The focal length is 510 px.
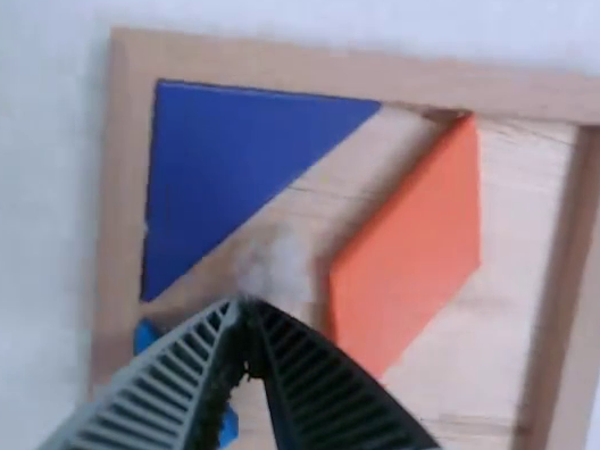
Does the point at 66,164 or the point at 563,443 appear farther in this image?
the point at 563,443

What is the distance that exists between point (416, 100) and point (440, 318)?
5.3 centimetres

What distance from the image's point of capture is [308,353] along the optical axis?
0.106m

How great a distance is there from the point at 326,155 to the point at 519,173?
0.047 metres

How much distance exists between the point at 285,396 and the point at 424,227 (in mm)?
53

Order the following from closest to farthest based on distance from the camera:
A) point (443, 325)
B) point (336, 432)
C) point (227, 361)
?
point (336, 432) → point (227, 361) → point (443, 325)

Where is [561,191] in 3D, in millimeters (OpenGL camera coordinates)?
(63, 8, -128)

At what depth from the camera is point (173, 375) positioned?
0.096 m

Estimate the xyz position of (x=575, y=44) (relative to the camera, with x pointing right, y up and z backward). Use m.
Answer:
(0.065, 0.043, -0.125)

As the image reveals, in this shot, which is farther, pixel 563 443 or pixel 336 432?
pixel 563 443

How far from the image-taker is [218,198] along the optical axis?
0.117 m

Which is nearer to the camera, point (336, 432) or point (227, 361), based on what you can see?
point (336, 432)

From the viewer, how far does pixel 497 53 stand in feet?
0.403

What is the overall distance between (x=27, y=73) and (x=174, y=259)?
5.2 cm

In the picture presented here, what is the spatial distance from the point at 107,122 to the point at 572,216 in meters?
0.112

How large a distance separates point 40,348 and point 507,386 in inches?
4.55

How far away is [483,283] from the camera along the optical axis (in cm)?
12.9

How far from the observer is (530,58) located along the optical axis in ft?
0.407

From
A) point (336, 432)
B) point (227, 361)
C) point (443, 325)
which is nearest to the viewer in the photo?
point (336, 432)

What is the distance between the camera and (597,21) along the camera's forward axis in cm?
12.5

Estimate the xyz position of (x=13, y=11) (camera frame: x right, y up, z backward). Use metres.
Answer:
(-0.063, 0.046, -0.109)

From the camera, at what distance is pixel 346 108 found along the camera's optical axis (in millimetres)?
118

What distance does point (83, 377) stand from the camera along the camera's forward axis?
122 millimetres
